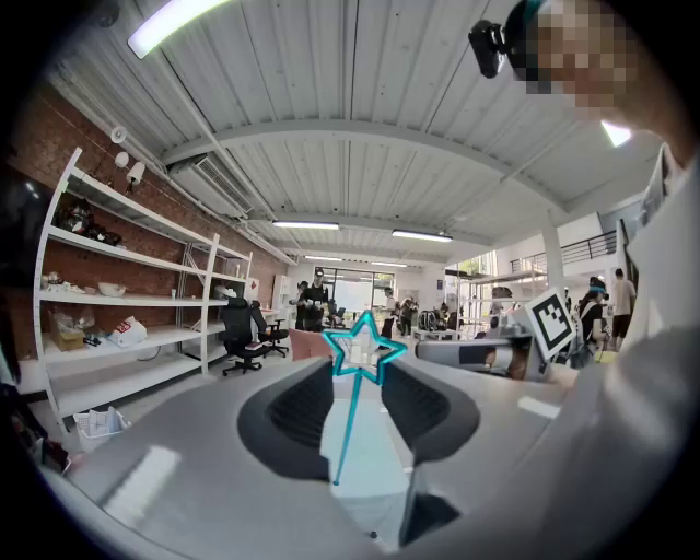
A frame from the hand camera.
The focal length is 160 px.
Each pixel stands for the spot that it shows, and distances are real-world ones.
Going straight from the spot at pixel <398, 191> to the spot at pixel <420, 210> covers 0.65 meters.
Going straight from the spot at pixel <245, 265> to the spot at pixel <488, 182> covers 4.28 meters.
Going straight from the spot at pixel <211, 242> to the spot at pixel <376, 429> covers 2.70 meters.
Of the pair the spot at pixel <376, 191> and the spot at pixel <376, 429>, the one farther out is the spot at pixel <376, 191>.
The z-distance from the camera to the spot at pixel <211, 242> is 1.84 meters.
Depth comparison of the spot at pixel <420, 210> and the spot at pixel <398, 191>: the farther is the spot at pixel <420, 210>.
